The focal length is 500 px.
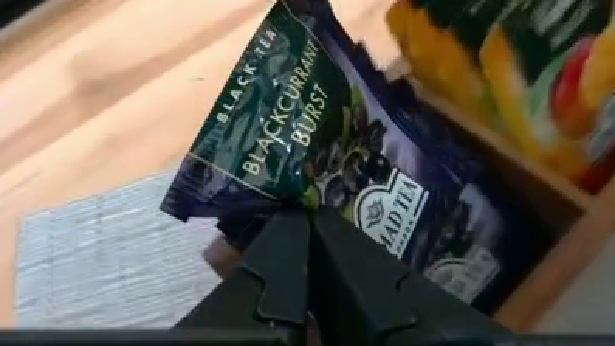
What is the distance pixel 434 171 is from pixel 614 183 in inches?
1.91

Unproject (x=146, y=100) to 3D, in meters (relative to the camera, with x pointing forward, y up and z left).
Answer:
(0.245, 0.037, 0.081)

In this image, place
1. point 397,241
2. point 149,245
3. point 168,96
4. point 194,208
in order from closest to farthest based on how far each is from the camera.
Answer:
point 194,208 → point 397,241 → point 149,245 → point 168,96

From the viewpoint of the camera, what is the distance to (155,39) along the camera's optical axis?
0.846ft

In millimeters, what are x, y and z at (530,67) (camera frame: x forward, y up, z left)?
(155, 32, -67)

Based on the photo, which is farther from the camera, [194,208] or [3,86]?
[3,86]

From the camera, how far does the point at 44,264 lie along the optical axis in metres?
0.225

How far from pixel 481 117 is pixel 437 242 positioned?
4.2 centimetres

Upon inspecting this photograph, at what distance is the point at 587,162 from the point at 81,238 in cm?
20.3

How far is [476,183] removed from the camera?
15.0 centimetres

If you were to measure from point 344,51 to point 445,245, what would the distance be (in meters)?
0.060

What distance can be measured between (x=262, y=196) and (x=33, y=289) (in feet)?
0.541

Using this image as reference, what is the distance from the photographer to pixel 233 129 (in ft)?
0.370

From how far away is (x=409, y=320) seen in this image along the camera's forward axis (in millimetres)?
63

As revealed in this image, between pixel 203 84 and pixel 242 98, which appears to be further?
pixel 203 84

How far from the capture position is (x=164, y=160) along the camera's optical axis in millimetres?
231

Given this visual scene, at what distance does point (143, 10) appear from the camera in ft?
0.875

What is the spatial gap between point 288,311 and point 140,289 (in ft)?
0.546

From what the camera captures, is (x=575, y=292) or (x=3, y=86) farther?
(x=3, y=86)

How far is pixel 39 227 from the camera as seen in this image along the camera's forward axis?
0.232m

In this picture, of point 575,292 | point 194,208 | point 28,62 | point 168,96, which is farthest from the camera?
point 28,62

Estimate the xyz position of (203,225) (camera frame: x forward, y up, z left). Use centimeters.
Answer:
(21.6, -2.3, 4.5)

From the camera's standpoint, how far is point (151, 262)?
0.215 m
